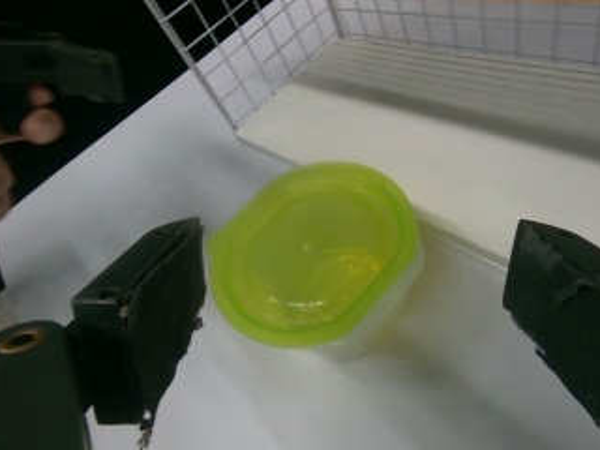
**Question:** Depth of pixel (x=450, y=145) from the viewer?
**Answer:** About 26.6 cm.

